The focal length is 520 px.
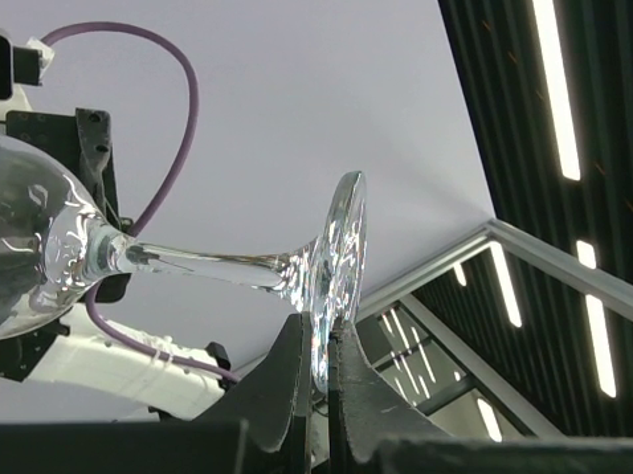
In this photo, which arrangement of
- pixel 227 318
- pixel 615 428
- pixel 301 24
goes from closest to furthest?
pixel 301 24
pixel 227 318
pixel 615 428

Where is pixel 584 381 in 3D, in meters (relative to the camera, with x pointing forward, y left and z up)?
(3.263, -1.726, -0.934)

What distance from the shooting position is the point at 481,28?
8.350ft

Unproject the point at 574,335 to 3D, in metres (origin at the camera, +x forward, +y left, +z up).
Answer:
(3.139, -1.584, -0.608)

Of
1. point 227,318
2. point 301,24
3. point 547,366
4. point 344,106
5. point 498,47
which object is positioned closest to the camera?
point 301,24

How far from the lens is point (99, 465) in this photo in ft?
0.104

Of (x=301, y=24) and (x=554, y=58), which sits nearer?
(x=301, y=24)

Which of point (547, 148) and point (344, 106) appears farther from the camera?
point (547, 148)

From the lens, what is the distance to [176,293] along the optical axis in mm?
825

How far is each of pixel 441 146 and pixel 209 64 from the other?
39.0cm

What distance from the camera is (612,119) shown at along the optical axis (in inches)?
80.55

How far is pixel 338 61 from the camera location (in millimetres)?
757

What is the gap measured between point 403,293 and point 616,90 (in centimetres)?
158.6

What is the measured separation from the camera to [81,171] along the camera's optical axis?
0.320m

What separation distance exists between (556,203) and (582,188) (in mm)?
246

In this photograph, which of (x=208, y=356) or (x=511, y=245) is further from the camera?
(x=511, y=245)

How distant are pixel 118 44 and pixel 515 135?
94.81 inches

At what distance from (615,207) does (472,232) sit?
5.387ft

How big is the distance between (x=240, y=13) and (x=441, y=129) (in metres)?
0.359

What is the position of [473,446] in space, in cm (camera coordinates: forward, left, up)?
(3.2, -1.0, -1.3)

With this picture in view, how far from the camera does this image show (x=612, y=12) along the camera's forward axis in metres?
1.860

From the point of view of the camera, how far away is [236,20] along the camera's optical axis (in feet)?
2.292

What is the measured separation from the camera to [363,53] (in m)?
0.764
